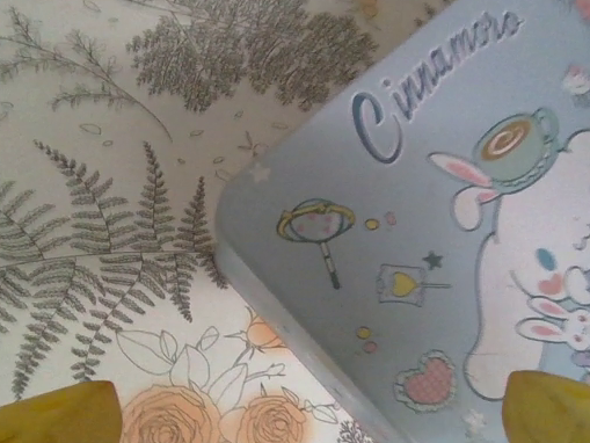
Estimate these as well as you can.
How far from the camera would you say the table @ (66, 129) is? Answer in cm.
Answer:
About 19.2 cm from the camera.
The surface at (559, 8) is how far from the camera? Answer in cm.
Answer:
16.3 cm, roughly.
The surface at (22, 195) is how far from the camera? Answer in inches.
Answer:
Somewhere near 7.2 in.
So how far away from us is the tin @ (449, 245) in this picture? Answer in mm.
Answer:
I'd estimate 134 mm.
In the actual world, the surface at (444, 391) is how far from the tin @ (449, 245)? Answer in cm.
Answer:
Just about 4.2 cm.
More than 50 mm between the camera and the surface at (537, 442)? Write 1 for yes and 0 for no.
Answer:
1
